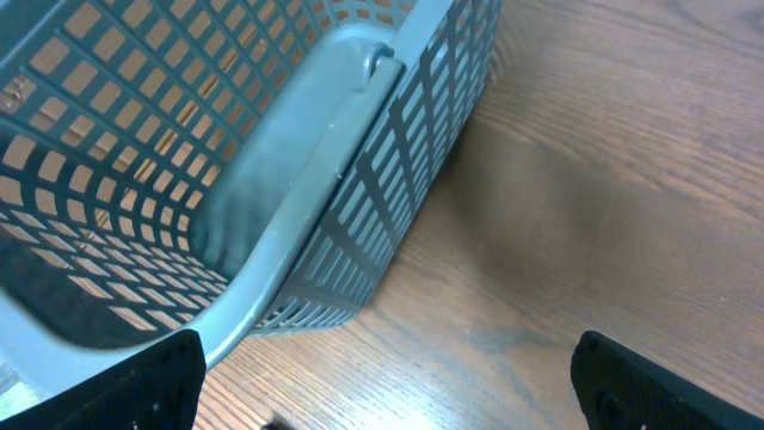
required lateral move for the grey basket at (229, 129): left
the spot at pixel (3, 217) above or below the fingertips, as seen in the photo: above
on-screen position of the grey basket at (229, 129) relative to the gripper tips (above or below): above
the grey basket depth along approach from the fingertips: 369 millimetres
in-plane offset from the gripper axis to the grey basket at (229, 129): left: 178 millimetres / down: 34 millimetres
